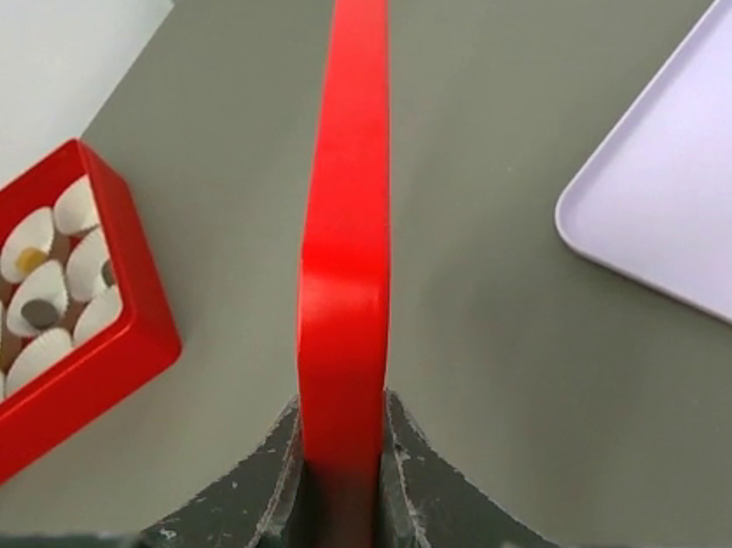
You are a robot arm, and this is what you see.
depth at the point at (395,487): 3.6 inches
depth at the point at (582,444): 14.0 inches
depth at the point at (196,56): 29.1 inches
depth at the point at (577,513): 13.3 inches
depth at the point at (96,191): 22.3 inches
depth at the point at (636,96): 18.4 inches
